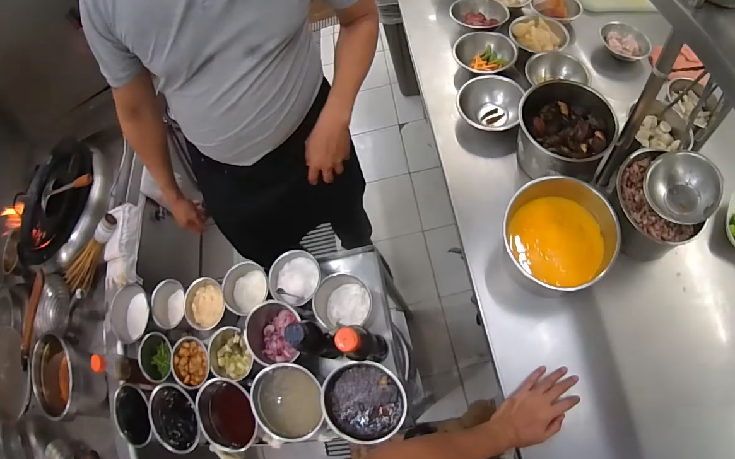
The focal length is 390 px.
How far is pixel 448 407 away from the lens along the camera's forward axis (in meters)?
1.412

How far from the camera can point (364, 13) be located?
0.726 metres

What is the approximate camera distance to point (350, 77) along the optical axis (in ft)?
2.422

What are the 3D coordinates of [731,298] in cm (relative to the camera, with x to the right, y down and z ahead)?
(74.1, 17.1, 53.3)

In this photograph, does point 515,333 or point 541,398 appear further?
point 515,333

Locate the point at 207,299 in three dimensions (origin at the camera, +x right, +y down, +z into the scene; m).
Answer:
(-0.402, 0.174, 0.891)

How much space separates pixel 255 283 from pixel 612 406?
0.801m

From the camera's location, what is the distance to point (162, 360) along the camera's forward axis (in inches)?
34.58

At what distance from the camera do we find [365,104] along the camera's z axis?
7.010 feet

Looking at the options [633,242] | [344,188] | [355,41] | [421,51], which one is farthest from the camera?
[344,188]

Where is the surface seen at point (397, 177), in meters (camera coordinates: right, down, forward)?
(0.149, -0.255, 1.901)

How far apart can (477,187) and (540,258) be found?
8.01 inches

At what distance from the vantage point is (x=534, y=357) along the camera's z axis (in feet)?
2.012

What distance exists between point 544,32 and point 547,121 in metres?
0.318

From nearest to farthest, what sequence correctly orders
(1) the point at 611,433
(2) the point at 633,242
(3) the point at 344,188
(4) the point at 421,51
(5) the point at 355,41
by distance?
(1) the point at 611,433 → (2) the point at 633,242 → (5) the point at 355,41 → (4) the point at 421,51 → (3) the point at 344,188

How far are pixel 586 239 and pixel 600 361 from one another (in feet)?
0.759

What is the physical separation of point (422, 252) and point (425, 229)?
0.118 m

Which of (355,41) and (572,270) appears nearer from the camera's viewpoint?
(572,270)

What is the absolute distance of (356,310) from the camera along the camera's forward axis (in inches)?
32.38

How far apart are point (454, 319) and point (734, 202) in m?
1.160

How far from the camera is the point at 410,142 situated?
1954mm

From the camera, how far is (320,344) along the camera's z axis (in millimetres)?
715

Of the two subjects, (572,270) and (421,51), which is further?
(421,51)
